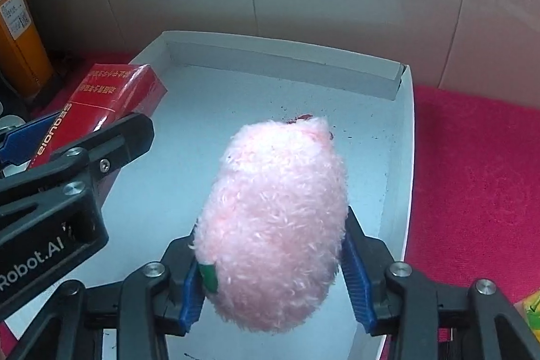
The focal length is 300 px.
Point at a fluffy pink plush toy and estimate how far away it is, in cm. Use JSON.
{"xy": [270, 223], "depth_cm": 7.6}
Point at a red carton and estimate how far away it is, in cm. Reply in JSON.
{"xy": [110, 92], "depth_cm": 12.4}
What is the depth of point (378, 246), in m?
0.084
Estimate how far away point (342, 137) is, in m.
0.236
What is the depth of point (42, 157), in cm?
11.3
